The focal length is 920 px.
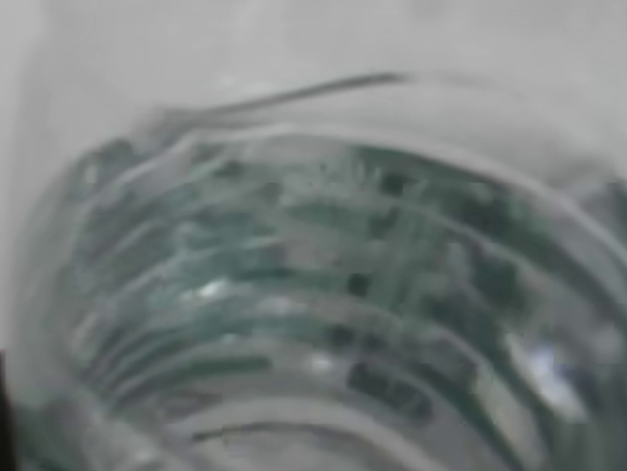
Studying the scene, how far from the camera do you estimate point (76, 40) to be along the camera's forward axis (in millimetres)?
296

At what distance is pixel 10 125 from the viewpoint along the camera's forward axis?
252mm

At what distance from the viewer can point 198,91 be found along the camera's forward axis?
0.929ft

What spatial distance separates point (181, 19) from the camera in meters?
0.318

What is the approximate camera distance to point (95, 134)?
0.254 m

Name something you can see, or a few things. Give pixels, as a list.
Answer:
- cestbon bottle (426,268)

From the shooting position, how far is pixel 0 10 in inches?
11.95

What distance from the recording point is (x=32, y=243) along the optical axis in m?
0.210
